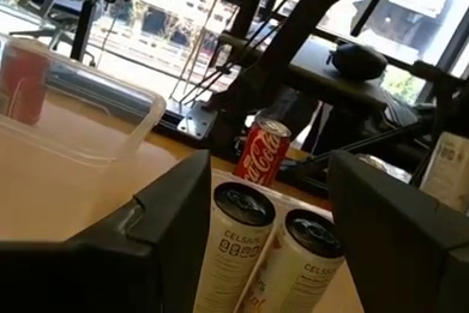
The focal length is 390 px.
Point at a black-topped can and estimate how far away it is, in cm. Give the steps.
Location: (302, 260)
Endpoints: (267, 256), (327, 287)
Apparent size = sqrt((327 - 267)^2 + (287 - 256)^2) = 68 px
True size: about 5.3 cm
Distance from the camera = focal length * true size / apparent size = 390 * 5.3 / 68 = 30.4 cm
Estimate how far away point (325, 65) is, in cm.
114.7
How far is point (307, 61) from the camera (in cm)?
111.4
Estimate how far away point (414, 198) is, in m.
0.07
